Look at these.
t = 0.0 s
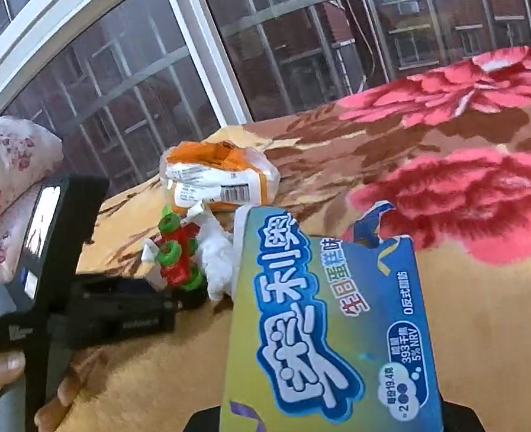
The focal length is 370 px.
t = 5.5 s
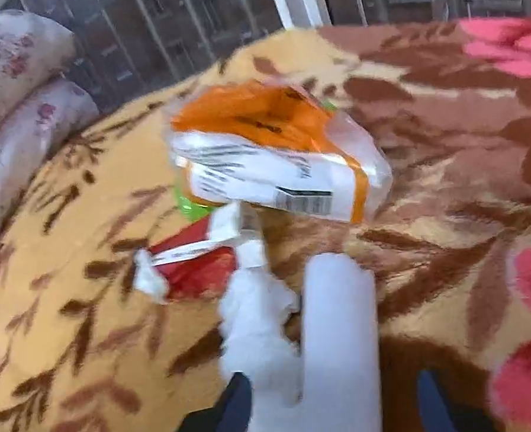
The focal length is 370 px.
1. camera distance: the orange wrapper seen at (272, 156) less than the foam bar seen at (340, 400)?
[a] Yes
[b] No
[b]
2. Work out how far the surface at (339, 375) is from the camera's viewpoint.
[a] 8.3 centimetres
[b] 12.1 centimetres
[b]
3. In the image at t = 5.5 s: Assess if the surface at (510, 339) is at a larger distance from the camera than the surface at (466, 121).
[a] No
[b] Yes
[a]
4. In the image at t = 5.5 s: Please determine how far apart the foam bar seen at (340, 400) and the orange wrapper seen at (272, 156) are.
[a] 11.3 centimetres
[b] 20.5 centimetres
[a]
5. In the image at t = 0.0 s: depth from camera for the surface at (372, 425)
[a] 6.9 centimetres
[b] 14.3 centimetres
[a]
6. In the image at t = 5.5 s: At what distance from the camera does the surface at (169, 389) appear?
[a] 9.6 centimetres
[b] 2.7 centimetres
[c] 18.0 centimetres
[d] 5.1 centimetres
[c]
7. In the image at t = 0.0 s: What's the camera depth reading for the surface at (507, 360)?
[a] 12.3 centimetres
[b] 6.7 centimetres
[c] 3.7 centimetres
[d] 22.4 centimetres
[a]
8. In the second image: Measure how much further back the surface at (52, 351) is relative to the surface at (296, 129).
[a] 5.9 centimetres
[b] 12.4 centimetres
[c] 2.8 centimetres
[a]
